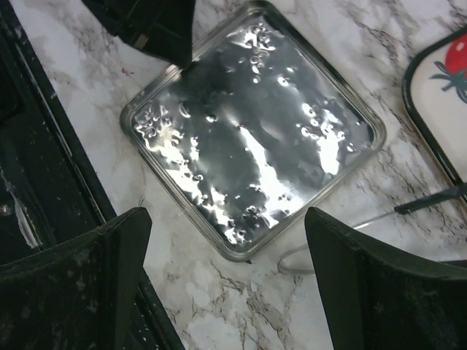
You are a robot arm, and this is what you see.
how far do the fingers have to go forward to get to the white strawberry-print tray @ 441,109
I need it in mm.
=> roughly 127 mm
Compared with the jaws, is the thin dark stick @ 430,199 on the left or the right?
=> right
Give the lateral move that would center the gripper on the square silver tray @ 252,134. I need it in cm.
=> 2.2 cm to the right
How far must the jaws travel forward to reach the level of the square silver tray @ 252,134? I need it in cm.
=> roughly 12.4 cm
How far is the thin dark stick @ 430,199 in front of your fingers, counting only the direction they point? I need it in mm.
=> roughly 48 mm
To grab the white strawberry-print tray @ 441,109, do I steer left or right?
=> right
